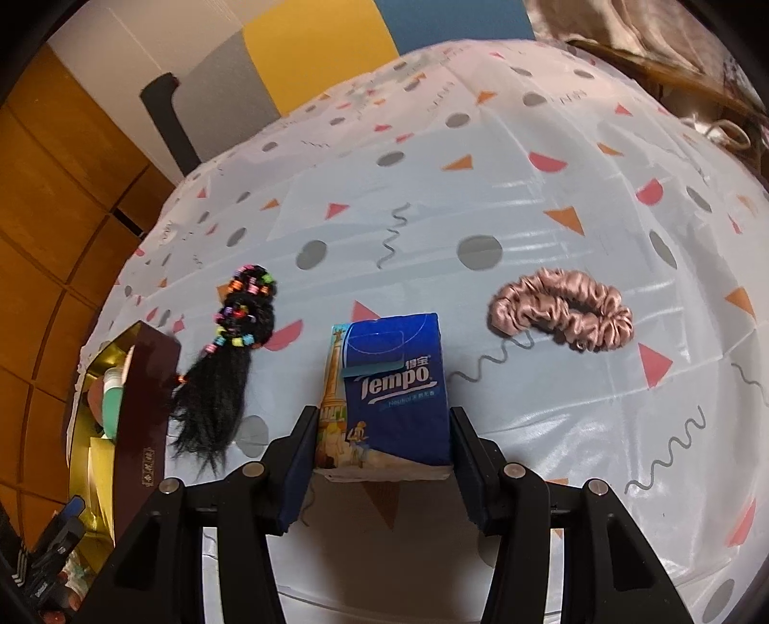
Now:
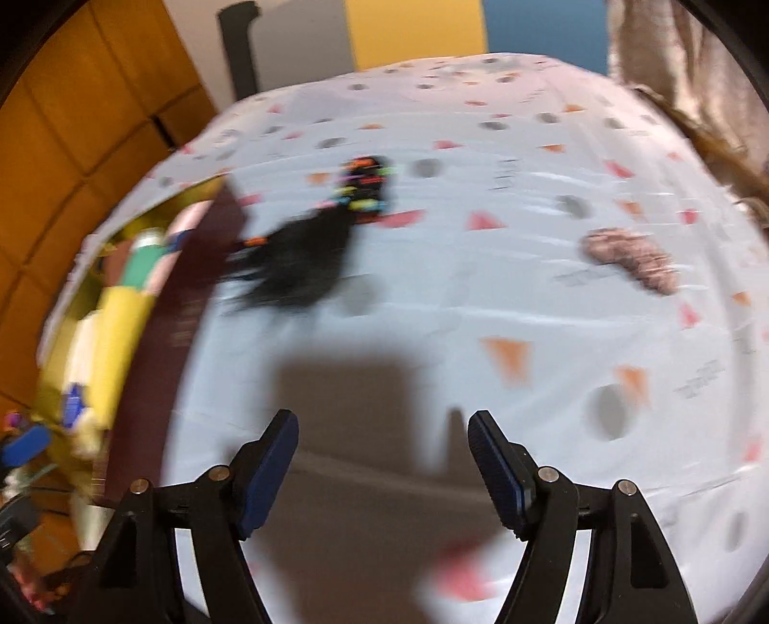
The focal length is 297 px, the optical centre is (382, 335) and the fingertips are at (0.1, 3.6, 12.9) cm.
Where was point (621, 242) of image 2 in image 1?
[534, 302]
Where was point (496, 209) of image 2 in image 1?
[379, 295]
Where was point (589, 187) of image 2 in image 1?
[504, 210]
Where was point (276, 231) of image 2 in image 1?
[190, 370]
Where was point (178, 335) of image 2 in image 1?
[147, 476]
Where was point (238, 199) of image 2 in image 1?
[166, 330]
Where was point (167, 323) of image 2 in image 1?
[137, 466]
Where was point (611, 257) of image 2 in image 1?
[521, 328]
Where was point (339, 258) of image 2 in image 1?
[239, 396]
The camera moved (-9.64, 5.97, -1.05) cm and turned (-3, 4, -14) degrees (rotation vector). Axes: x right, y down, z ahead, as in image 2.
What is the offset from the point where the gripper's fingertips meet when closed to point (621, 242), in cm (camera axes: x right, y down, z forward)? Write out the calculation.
Same point in image 1: (534, 302)
Lens distortion: too large to triangulate
Depth ≈ 15.1 cm
Right of the camera ≈ 16.9 cm
Down from the camera ≈ -6.6 cm
From the fingertips = (right, down, depth) - fingertips = (16.9, -6.6, 15.1) - (0.1, 3.6, 12.9) = (16.8, -10.2, 2.2) cm
Would the fingertips close on that exact spot? no
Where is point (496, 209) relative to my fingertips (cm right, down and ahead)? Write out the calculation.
Same point in image 1: (379, 295)
Lens distortion: too large to triangulate
Depth ≈ 20.2 cm
Right of the camera ≈ 8.8 cm
Down from the camera ≈ -9.8 cm
From the fingertips = (right, down, depth) - fingertips = (8.8, -9.8, 20.2) - (0.1, 3.6, 12.9) = (8.7, -13.4, 7.3) cm
Would the fingertips close on that exact spot? no
